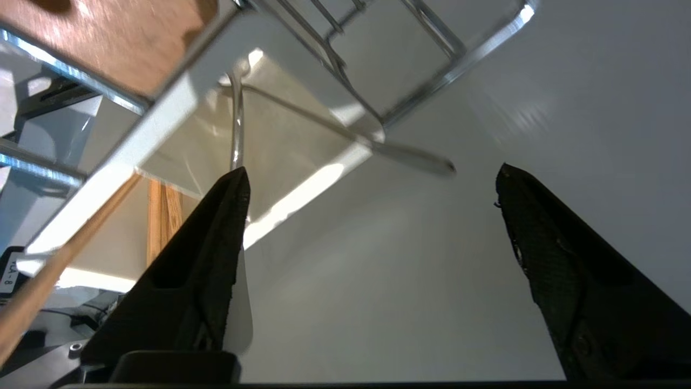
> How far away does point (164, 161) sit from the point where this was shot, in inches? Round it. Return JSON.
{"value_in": 6}
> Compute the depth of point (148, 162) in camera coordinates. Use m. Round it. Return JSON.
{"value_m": 0.15}
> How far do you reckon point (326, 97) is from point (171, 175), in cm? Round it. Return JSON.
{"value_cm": 8}
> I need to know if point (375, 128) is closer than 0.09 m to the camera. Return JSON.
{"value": false}
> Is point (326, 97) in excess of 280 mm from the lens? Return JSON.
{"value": false}
